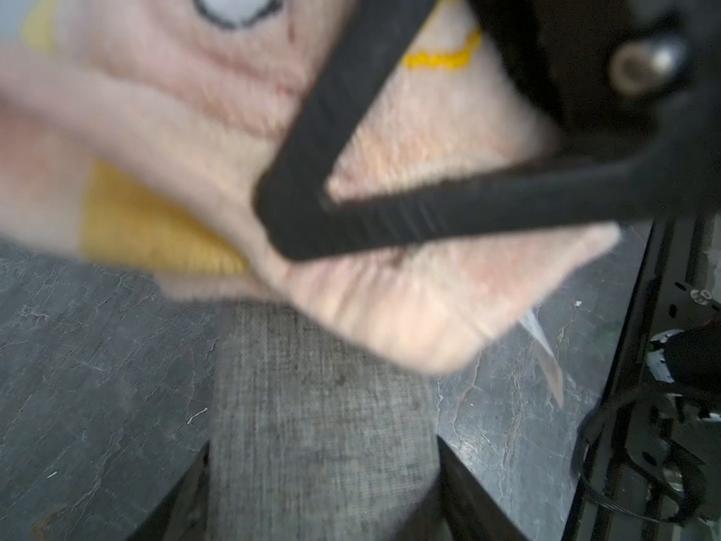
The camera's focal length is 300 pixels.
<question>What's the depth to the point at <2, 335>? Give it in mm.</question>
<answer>204</answer>
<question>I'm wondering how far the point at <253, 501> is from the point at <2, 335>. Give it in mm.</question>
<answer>286</answer>
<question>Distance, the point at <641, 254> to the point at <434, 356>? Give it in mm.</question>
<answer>430</answer>
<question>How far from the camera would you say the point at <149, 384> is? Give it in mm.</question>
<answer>211</answer>
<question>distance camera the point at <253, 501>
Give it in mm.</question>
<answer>67</answer>
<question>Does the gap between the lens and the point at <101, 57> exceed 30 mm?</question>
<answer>Yes.</answer>
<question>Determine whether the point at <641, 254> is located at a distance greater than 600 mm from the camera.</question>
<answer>No.</answer>
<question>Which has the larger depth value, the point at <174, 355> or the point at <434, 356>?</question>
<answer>point at <174, 355></answer>
